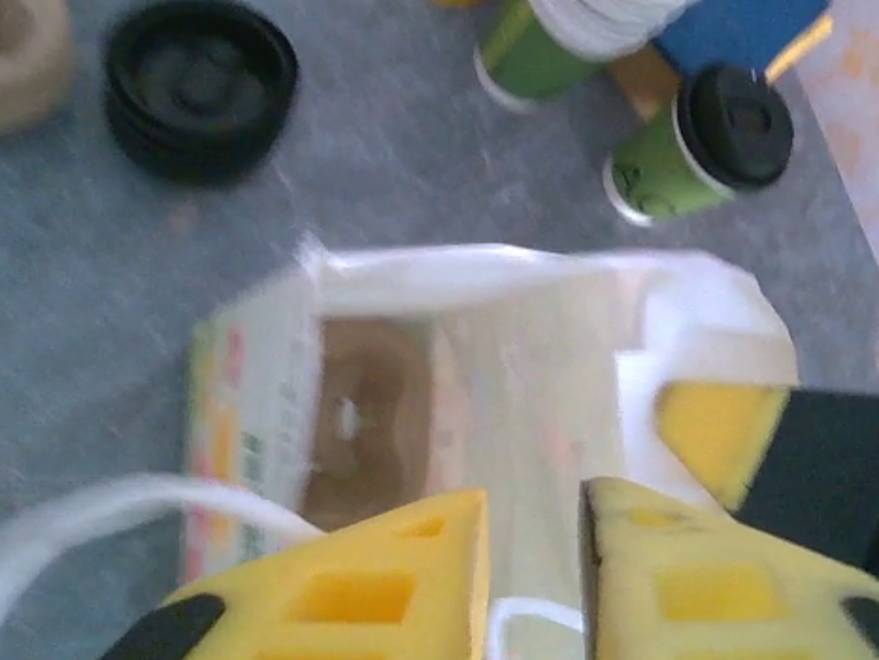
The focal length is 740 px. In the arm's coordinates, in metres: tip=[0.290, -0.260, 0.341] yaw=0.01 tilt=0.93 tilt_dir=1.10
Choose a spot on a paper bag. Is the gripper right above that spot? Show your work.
Paper bag: pixel (553, 340)
Spot straight below the gripper: (193, 513)
Offset right in the picture ≈ 0.066 m
Offset up in the picture ≈ 0.049 m
Picture right, in the arm's axes = (cos(yaw), sin(yaw)) = (cos(0.01), sin(0.01)) = (1.000, 0.010)
Picture up, in the arm's axes = (-sin(yaw), cos(yaw)) = (-0.010, 1.000)
Move = offset right * picture right + offset up * picture up = 0.066 * (1.000, 0.010) + 0.049 * (-0.010, 1.000) = (0.066, 0.050) m
Target = tip + move = (0.290, -0.260) + (0.066, 0.050) = (0.356, -0.210) m
Length of the move = sqrt(0.066^2 + 0.050^2) = 0.083 m
Lined up (within 0.02 m)? 0.083 >= 0.02, so no
